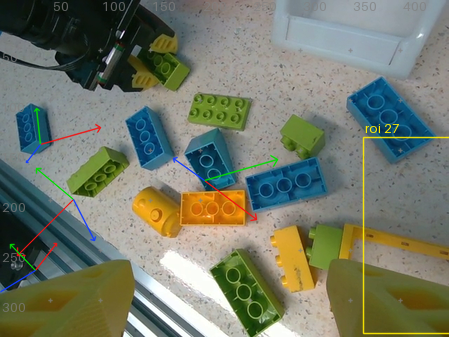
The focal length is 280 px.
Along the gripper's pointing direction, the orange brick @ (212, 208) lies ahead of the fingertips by 146 millimeters.
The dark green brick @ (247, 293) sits 153 millimeters from the gripper's fingertips.
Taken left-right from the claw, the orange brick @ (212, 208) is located 14 millimeters left.
